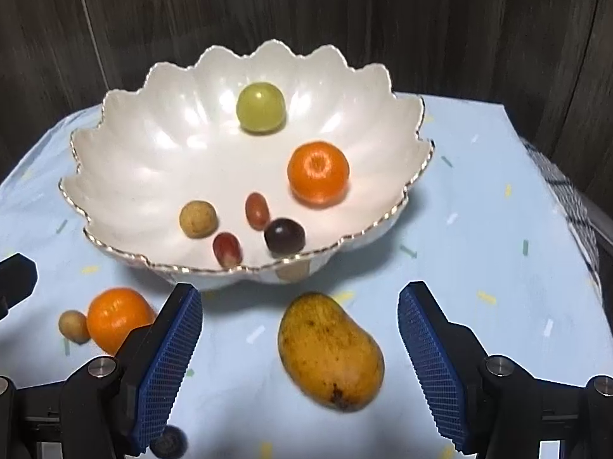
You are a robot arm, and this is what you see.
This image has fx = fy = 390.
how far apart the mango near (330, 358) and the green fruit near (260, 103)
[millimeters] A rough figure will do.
238
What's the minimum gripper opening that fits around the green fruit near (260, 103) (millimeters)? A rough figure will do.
45
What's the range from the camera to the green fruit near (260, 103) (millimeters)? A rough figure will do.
349
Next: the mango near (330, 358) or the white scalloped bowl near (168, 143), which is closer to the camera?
mango
